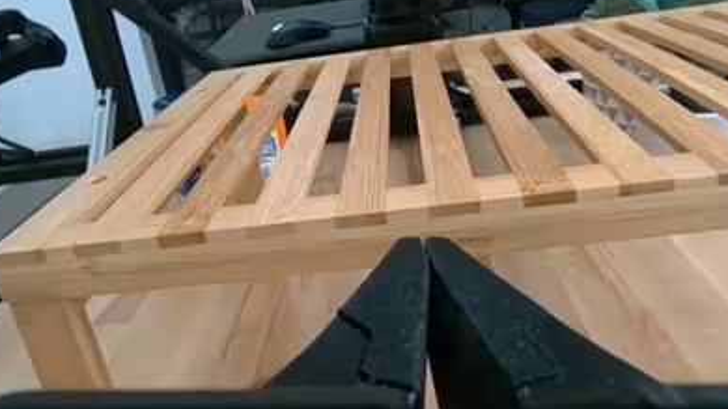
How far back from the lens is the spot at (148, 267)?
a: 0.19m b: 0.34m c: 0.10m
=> a
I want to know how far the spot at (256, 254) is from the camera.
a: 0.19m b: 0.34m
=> a
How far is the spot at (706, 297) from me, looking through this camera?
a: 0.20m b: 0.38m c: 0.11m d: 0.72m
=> b
